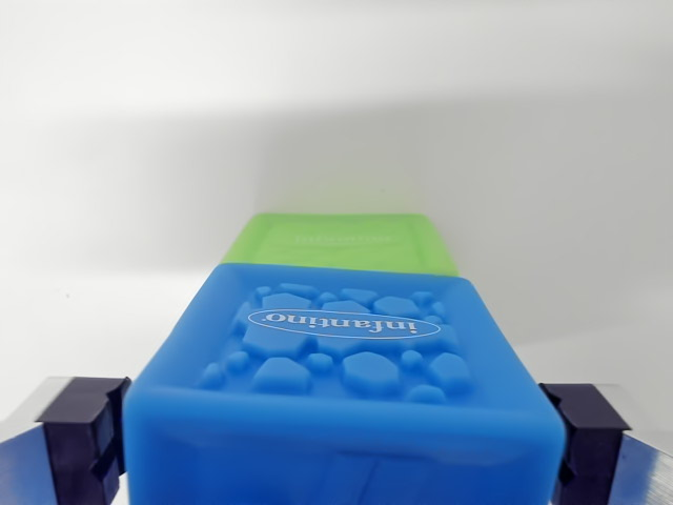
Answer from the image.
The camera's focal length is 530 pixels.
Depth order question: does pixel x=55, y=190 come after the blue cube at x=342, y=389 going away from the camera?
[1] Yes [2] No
1
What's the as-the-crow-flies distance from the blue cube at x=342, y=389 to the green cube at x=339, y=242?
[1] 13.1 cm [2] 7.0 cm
2
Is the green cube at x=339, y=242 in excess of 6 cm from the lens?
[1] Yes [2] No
1
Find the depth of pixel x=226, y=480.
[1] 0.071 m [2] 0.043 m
1
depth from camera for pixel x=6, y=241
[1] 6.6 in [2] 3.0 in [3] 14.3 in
1
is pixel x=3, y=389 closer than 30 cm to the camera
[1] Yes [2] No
1
